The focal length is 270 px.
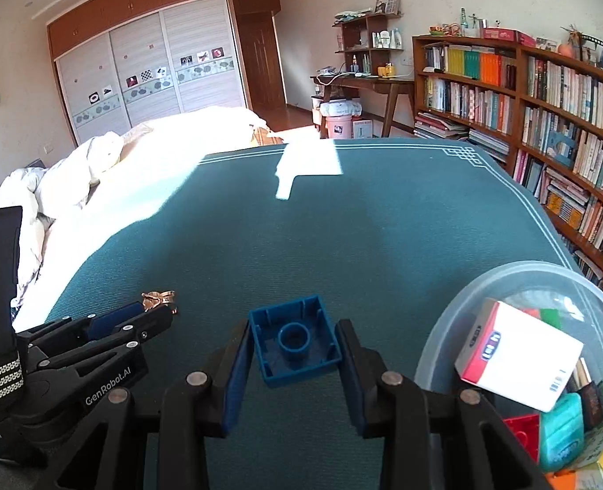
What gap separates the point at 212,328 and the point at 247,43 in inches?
201.61

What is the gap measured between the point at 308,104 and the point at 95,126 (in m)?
3.014

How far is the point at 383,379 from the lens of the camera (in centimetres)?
7.2

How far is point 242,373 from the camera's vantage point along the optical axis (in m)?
0.087

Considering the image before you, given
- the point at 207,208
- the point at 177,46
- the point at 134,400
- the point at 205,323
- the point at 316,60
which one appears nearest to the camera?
the point at 134,400

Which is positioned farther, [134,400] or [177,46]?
[177,46]

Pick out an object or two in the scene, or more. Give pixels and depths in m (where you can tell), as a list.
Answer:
- blue toy brick (296, 341): 0.104 m
- clear plastic tub (532, 274)
- gold clip (158, 297)

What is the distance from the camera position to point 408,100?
1.638 meters

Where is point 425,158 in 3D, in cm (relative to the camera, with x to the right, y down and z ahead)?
(20.4, -14.5, 40.1)

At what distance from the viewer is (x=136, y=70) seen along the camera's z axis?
2.249 meters

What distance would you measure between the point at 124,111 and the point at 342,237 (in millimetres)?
3475

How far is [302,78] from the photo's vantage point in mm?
3611

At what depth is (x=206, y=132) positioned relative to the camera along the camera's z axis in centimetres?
83.3

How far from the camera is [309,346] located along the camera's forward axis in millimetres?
100

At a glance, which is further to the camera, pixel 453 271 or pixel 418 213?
pixel 418 213

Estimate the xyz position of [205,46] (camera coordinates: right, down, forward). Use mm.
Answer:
(-1088, -2343, 2402)

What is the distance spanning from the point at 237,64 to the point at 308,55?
43.83 inches

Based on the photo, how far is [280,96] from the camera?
452.0 cm
